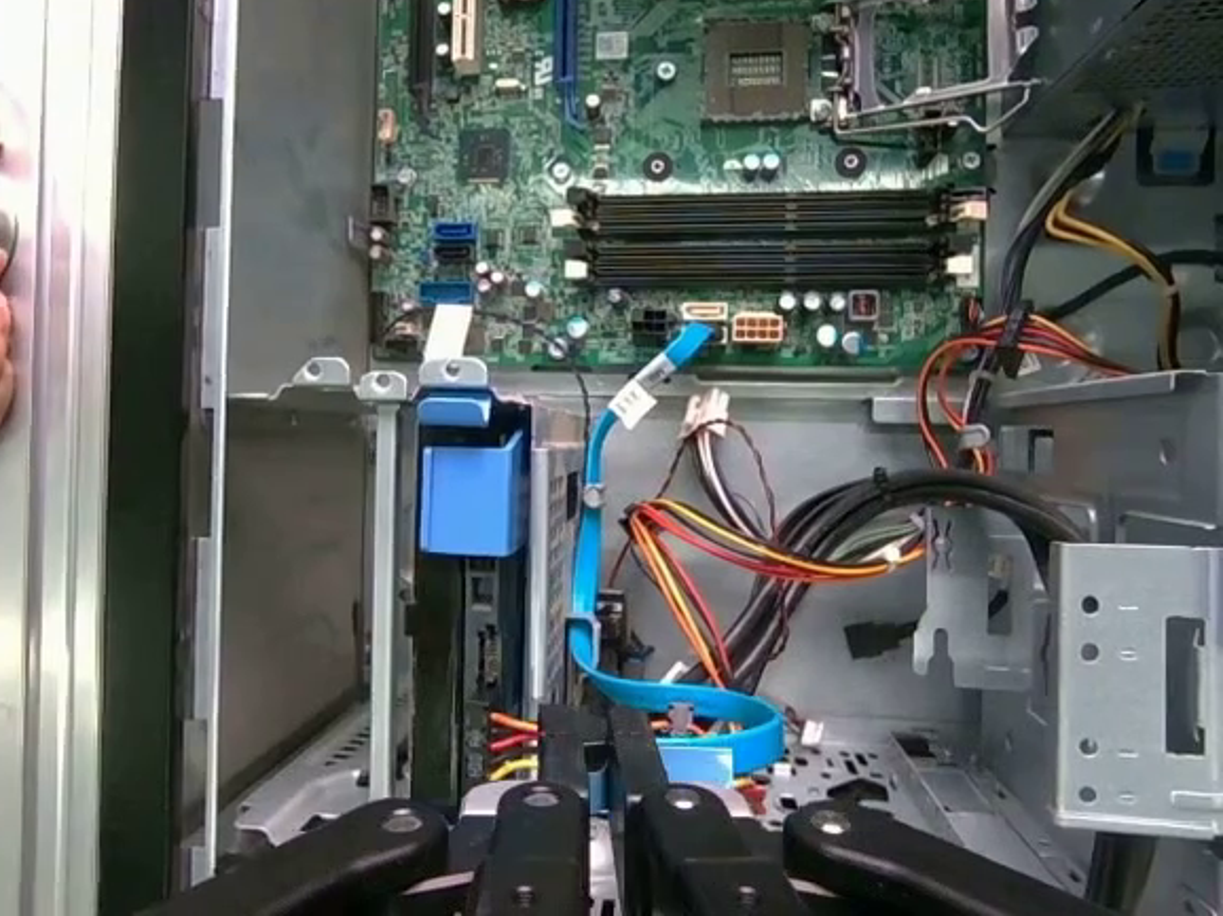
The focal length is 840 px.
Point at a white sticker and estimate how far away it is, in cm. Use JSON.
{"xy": [633, 402], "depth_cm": 28.8}
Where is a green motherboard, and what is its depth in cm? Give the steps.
Location: (614, 163)
Edges: (377, 127), (982, 139)
Size in the image = sqrt((982 - 377)^2 + (139 - 127)^2) = 605 px
True size: about 24.0 cm
Depth = focal length * true size / size in the image = 840 * 24.0 / 605 = 33.3 cm
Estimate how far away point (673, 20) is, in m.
0.34
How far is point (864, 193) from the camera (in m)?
0.32
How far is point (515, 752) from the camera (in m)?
0.20
